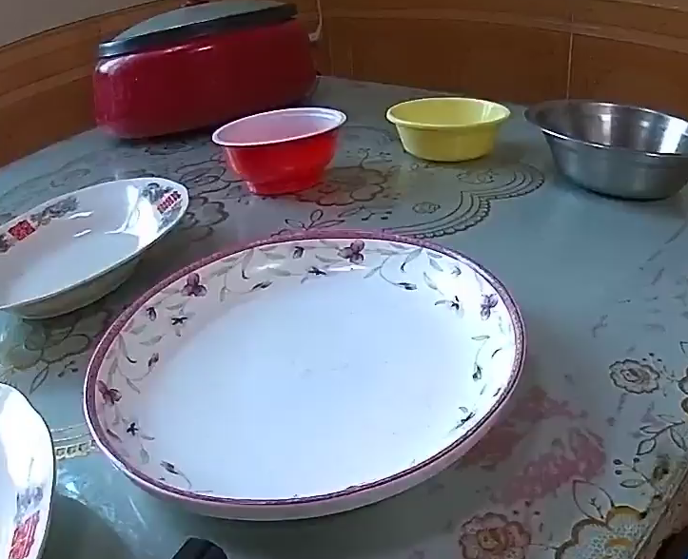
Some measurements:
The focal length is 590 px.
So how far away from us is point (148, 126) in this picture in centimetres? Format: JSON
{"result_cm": 72.2}

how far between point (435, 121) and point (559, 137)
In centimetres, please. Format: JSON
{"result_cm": 18.6}

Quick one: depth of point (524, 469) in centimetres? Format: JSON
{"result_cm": 22.2}

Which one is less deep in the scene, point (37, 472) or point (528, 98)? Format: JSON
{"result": "point (37, 472)"}

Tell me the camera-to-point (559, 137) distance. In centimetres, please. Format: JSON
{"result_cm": 42.9}

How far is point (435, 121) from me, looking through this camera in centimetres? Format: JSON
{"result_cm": 59.2}

